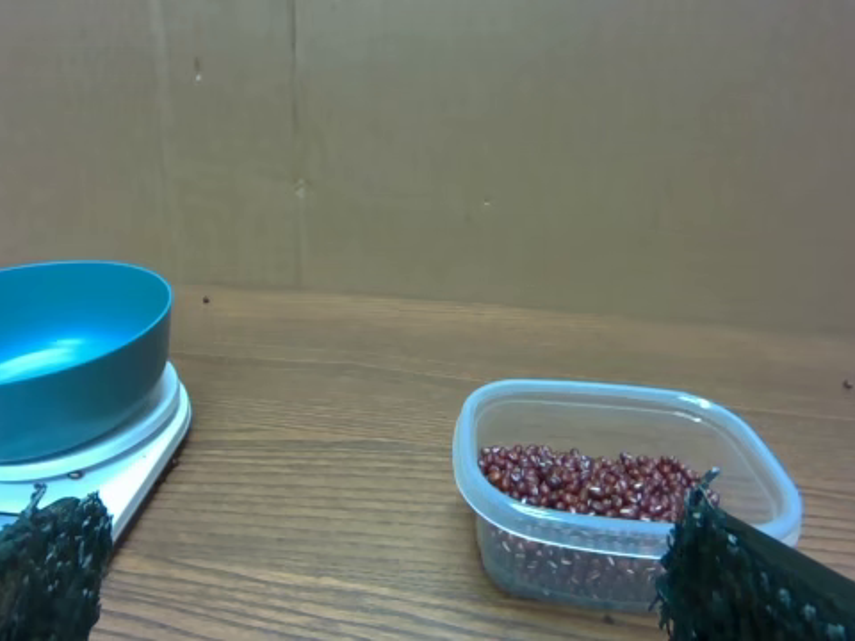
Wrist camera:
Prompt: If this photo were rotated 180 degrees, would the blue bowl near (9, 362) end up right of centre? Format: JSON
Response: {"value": "yes"}

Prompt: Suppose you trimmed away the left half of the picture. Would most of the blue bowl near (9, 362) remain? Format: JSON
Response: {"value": "no"}

